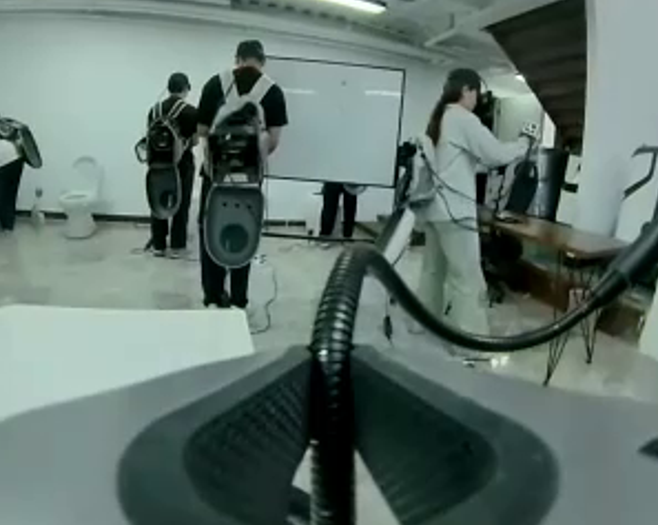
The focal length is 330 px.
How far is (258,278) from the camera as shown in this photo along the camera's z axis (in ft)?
8.491

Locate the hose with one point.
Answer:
(329, 371)

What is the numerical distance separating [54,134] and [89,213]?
1067 mm

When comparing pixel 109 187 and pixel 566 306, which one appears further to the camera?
pixel 109 187

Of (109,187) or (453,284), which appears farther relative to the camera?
(109,187)

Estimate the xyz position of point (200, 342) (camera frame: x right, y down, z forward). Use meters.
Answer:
(-0.329, 0.215, 0.853)

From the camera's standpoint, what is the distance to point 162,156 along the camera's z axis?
245.2cm

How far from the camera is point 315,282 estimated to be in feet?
8.575

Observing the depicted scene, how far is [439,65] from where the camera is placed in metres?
4.058

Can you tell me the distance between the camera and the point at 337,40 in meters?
3.405

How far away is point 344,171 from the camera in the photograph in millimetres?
2279

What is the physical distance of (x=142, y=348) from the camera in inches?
32.28

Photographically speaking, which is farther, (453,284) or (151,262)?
(151,262)

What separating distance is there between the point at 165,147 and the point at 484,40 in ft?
12.970

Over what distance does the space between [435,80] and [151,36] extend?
3749 mm

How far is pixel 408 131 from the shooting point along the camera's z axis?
13.861 ft

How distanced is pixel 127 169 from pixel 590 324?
4473 millimetres

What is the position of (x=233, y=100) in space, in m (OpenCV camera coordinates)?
(-0.468, -0.766, 1.444)
